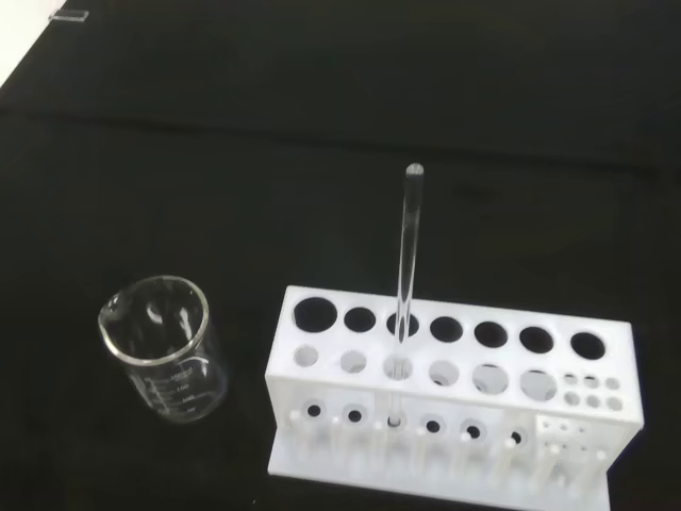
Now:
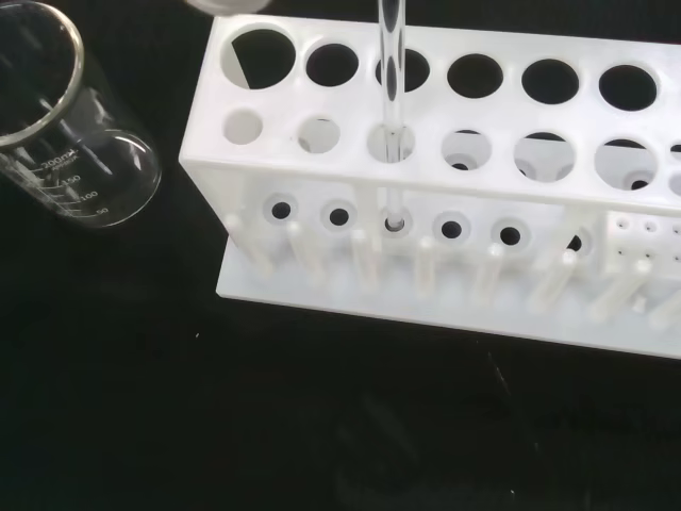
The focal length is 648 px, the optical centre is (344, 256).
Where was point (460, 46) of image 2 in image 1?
[436, 311]
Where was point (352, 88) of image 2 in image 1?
[373, 334]
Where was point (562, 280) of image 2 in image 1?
[507, 461]
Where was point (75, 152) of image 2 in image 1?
[191, 369]
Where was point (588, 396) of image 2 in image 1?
out of view
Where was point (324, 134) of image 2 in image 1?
[355, 362]
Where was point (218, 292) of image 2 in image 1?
[269, 470]
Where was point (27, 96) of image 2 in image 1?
[153, 331]
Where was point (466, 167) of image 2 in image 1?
[442, 384]
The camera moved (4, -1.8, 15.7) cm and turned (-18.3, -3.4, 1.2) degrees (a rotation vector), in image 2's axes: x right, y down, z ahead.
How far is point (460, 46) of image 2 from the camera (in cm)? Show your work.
Same point in image 1: (436, 311)
Lens distortion: small
Corrected for the turn = (436, 311) rotated by (18.3, 3.4, -1.2) degrees = (478, 98)
Disparity in y = 98 - 46 = 52 px
Pixels from centre = 98 - 256 = -158 px
Depth = (focal length * move down - pixels from centre * move ahead) / disparity = (648 * (-1.8) - (-158) * 15.7) / 52 = (-1166.4 - (-2480.6)) / 52 = 1314.2 / 52 = 25.3 cm
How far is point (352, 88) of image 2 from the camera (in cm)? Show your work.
Same point in image 1: (373, 334)
Lens distortion: small
Corrected for the turn = (373, 334) rotated by (18.3, 3.4, -1.2) degrees = (412, 124)
Disparity in x = 412 - 352 = 60 px
Pixels from centre = 412 - 344 = 68 px
Depth = (focal length * move right - pixels from centre * move ahead) / disparity = (648 * 4 - 68 * 15.7) / 60 = (2592 - 1067.6) / 60 = 1524.4 / 60 = 25.4 cm
